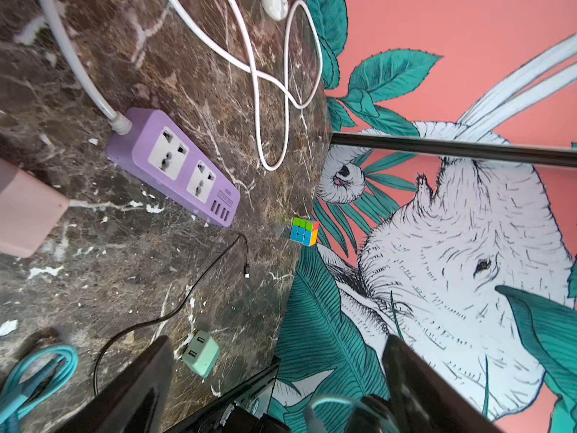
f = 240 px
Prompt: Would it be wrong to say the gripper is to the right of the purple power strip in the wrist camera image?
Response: no

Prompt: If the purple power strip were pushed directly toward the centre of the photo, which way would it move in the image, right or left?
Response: right

